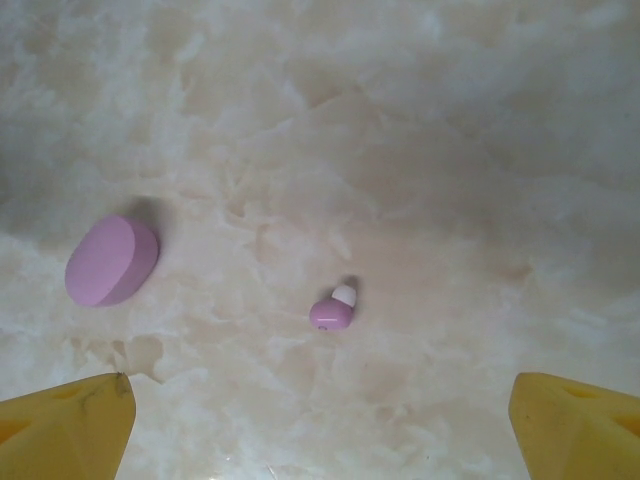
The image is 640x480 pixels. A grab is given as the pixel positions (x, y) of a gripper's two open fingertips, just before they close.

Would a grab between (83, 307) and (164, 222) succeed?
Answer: Yes

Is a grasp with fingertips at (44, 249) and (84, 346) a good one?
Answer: No

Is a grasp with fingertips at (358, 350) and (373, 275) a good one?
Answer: No

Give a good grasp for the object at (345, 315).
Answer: [[335, 265], [336, 350]]

